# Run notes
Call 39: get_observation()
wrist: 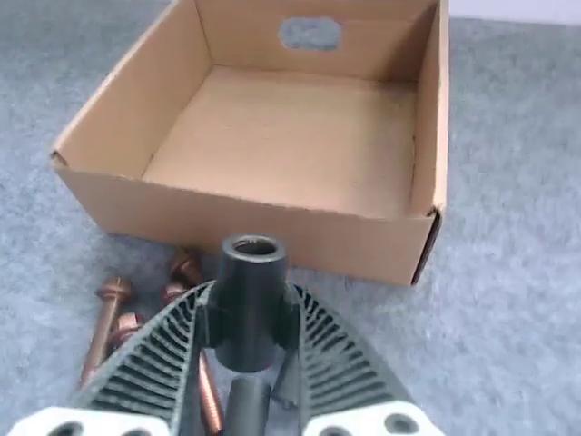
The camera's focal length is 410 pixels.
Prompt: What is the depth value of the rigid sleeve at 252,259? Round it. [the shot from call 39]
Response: I'd say 10 cm.

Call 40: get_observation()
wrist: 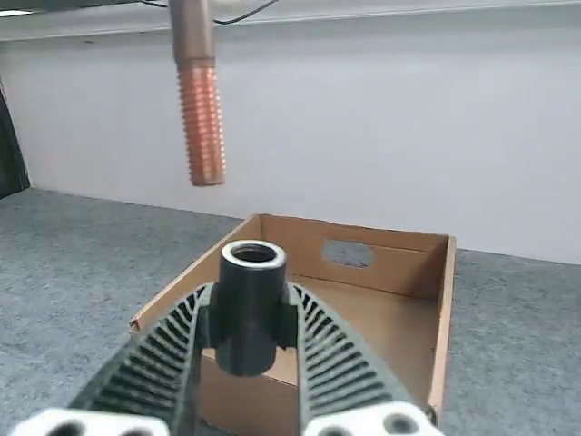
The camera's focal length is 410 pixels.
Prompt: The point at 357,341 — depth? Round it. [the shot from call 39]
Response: About 10 cm.

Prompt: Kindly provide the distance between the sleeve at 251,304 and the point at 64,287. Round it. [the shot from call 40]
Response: Somewhere around 37 cm.

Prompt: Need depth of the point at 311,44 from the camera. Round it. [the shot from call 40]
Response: 45 cm.

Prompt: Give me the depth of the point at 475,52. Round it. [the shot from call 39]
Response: About 35 cm.

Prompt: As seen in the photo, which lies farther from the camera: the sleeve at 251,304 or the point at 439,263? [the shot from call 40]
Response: The point at 439,263 is the more distant one.

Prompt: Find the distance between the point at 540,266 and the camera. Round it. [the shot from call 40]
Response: Maybe 43 cm.

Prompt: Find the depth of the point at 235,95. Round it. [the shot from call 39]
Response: Approximately 33 cm.

